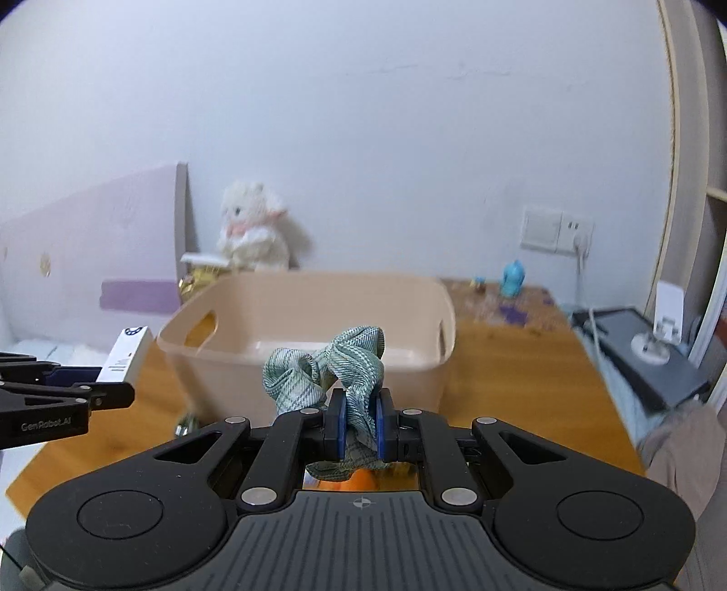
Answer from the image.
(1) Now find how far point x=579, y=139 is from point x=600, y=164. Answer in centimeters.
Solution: Roughly 7.2 centimeters in a straight line.
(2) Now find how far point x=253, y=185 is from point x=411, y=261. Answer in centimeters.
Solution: Roughly 36.9 centimeters in a straight line.
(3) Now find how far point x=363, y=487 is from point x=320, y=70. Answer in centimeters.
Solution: Roughly 71.2 centimeters in a straight line.
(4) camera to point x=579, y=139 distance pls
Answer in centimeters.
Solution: It's about 51.6 centimeters away.
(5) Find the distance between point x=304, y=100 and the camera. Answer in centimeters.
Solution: It's about 58.6 centimeters away.
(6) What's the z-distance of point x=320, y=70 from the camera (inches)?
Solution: About 21.6 inches from the camera.
